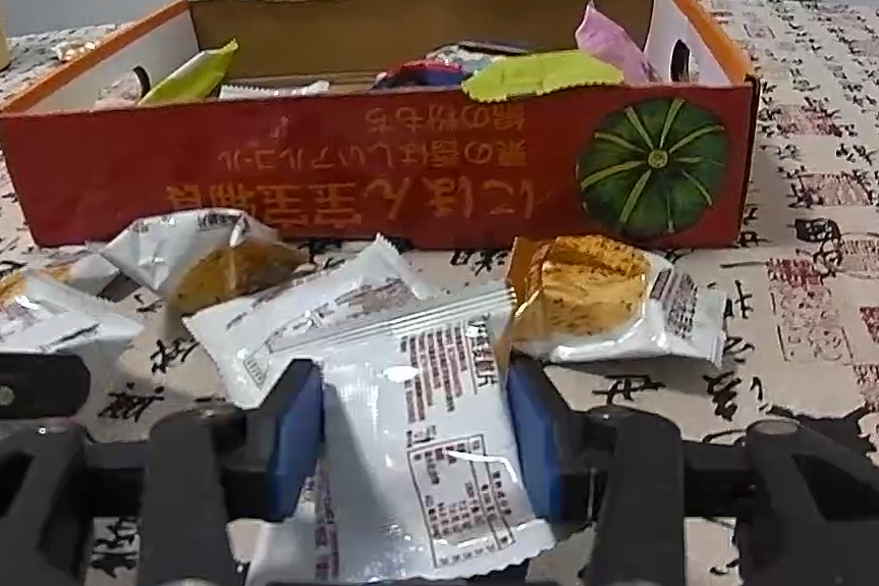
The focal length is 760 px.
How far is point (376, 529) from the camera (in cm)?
11.5
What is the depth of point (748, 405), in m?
0.21
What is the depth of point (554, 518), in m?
0.10
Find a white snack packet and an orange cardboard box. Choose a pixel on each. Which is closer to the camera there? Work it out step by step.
White snack packet: pixel (251, 335), depth ≈ 23.8 cm
Orange cardboard box: pixel (647, 165), depth ≈ 27.3 cm
Comparison: 23.8 < 27.3
Answer: white snack packet
